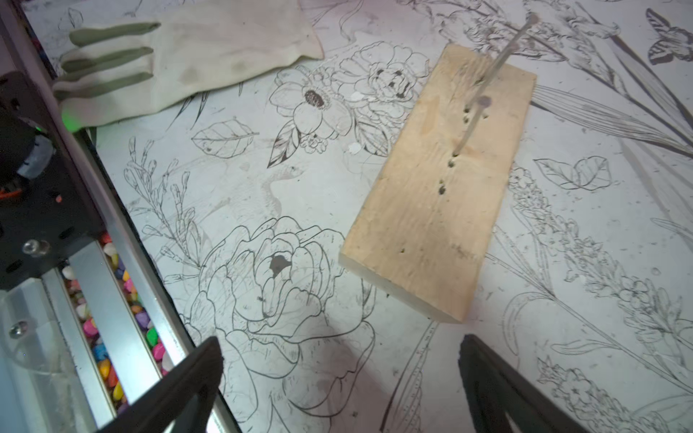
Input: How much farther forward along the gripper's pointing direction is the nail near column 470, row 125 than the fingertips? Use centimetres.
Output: 12.8
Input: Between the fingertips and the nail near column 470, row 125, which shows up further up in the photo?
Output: The nail near column 470, row 125
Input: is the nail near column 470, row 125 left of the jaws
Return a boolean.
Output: False
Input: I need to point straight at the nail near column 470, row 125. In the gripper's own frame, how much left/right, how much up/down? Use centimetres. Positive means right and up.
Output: [9.5, 6.2]
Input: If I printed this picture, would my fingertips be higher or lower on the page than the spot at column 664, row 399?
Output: Higher
